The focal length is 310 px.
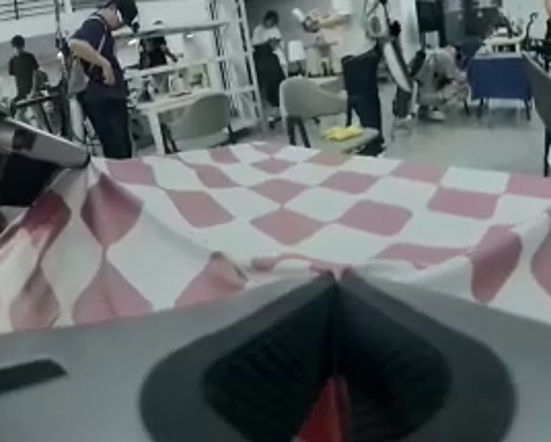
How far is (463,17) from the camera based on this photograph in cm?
379.9

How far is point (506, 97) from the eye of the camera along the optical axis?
227.9 cm

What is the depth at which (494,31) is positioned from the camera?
141.16 inches

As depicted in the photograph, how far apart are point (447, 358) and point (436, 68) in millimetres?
3424

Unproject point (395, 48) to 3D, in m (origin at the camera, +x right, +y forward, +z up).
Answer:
(0.845, 1.848, 1.216)

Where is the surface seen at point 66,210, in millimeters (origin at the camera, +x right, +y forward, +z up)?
(-242, 348, -1)

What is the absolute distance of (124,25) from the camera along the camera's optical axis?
6.451 ft

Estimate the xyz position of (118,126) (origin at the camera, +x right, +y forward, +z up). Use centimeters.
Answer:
(-119.0, 218.3, 63.1)

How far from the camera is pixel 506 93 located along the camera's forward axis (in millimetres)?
2257

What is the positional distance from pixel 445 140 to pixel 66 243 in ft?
9.079

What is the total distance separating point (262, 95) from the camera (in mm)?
3843

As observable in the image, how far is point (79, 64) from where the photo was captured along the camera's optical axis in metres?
1.901

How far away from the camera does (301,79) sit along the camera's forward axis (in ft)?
5.740

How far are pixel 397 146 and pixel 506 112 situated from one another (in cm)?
153.6

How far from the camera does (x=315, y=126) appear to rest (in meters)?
3.802
